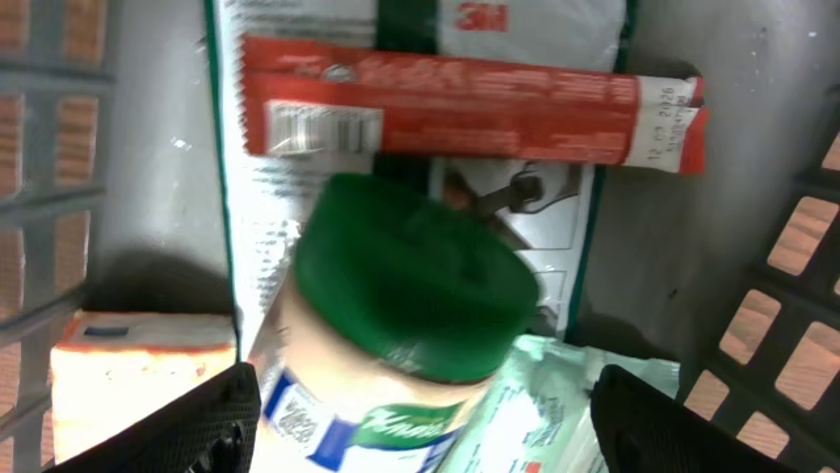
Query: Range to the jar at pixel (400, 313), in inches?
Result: That's 3.6 in.
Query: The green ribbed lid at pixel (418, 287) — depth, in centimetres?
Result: About 9.3 cm from the camera.
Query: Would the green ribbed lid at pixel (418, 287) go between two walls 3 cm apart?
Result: no
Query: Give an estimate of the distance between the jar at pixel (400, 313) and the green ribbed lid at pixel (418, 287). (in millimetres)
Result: Close to 7 mm.
